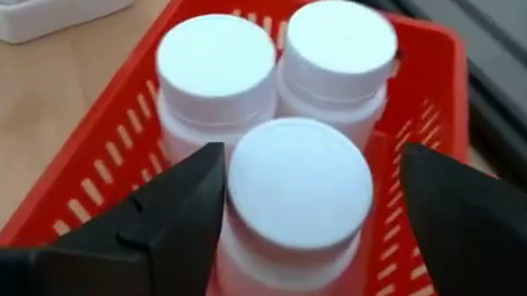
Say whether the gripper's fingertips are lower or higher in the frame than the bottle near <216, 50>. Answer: lower
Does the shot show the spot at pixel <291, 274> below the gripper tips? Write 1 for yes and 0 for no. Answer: 1
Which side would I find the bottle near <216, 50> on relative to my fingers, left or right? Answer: left
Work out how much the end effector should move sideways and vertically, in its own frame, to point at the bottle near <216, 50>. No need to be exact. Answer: left 0.03 m, up 0.02 m
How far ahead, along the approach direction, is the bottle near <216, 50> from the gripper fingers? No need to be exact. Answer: approximately 0.03 m
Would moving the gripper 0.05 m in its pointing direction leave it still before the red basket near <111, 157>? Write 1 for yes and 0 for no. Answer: 0
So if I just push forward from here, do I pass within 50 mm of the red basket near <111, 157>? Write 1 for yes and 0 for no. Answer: 0
